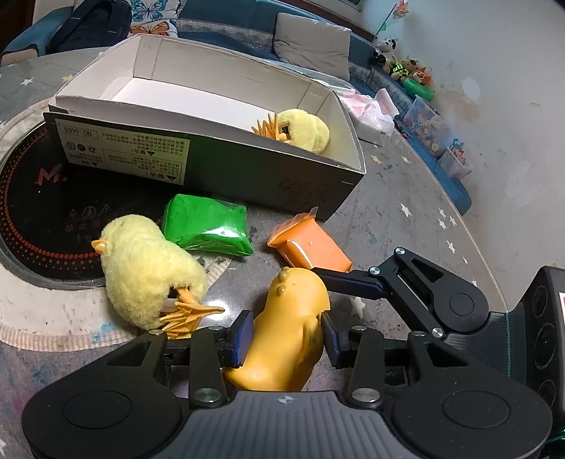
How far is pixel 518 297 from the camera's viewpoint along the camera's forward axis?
1301 mm

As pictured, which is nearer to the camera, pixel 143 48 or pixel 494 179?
pixel 143 48

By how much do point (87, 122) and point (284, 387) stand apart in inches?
8.21

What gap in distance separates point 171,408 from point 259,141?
0.169 meters

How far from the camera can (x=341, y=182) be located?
220 mm

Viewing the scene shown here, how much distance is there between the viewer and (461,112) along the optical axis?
1.543 m

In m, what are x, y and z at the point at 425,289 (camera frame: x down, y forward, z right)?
(0.037, 0.154, 0.092)

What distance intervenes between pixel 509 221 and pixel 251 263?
1.950 meters

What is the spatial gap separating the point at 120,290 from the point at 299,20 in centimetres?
193.1

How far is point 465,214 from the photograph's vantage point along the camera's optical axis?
1654mm

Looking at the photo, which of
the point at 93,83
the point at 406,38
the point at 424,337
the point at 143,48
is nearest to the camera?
the point at 424,337

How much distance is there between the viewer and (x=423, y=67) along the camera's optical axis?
5.536 ft

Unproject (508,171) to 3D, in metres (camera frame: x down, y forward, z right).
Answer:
(-0.434, 1.328, 1.518)

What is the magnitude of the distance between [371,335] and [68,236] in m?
0.206

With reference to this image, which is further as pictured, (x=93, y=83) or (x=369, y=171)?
(x=369, y=171)

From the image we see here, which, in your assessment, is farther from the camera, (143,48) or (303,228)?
(143,48)

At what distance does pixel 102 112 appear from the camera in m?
0.145

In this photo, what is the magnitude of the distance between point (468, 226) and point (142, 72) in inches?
80.90

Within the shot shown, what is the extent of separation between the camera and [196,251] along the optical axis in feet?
0.634

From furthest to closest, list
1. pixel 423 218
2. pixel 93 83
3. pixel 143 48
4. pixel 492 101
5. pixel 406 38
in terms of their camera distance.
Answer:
pixel 406 38
pixel 492 101
pixel 423 218
pixel 143 48
pixel 93 83

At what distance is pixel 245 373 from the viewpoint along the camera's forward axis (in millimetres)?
111

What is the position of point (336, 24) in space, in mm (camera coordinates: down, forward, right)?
(-1779, 1809, 448)

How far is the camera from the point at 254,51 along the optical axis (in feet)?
4.597
